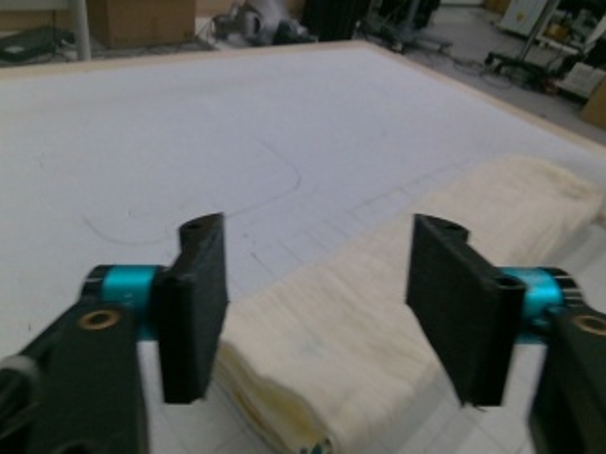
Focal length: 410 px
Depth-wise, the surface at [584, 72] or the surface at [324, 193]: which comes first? I'd say the surface at [324, 193].
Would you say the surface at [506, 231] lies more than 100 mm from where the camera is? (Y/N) Y
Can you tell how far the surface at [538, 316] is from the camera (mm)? It's roughly 76 mm from the lens.
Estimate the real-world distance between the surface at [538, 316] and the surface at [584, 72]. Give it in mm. Roughly 3594 mm.
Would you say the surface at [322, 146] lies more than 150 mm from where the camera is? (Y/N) Y
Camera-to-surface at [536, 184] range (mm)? That's 301 mm.
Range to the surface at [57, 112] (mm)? I'd say 293 mm.
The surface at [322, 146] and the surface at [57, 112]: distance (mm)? Approximately 202 mm.
